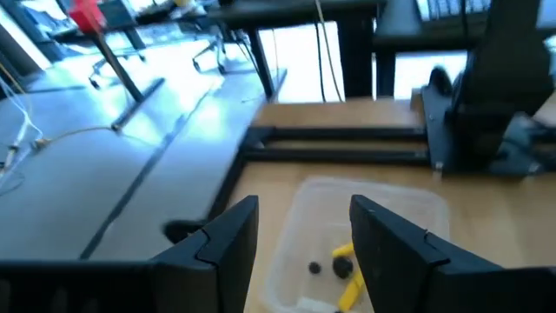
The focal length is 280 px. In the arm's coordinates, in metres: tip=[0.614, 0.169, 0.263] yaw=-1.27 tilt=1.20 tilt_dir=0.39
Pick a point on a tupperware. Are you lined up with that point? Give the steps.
Tupperware: pixel (401, 203)
Where the gripper would land if lowered straight down: below the image
Gap right in the image ≈ 0.093 m
Gap up in the image ≈ 0.154 m
Image right, in the arm's axes = (cos(yaw), sin(yaw)) = (cos(-1.27), sin(-1.27)) = (0.296, -0.955)
Image up, in the arm's axes = (-sin(yaw), cos(yaw)) = (0.955, 0.296)
Move = gap right · image right + gap up · image up = 0.093 · (0.296, -0.955) + 0.154 · (0.955, 0.296) = (0.175, -0.043) m
Goal = tip + move = (0.614, 0.169) + (0.175, -0.043) = (0.789, 0.126) m
Distance to move = √(0.175² + (-0.043)²) = 0.180 m
Lined up (within 0.02 m)? 0.180 ≥ 0.02, so no
